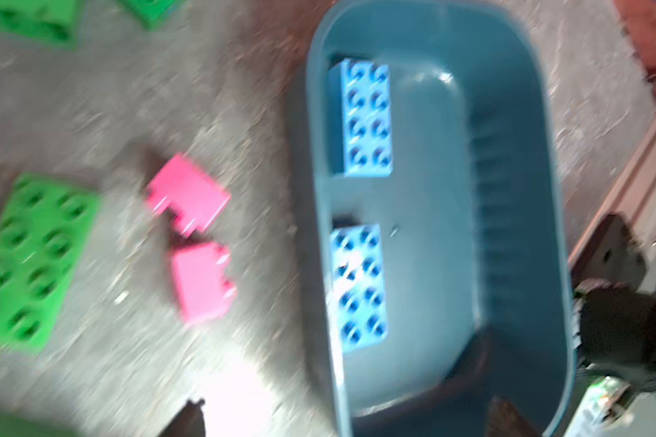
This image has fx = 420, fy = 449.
the small pink brick at pixel x=183, y=190 end-to-end length:
3.2 cm.
camera range to the blue brick at pixel x=357, y=260:
24.3 cm.
estimated depth of the small green brick at pixel x=42, y=231:
17.8 cm.
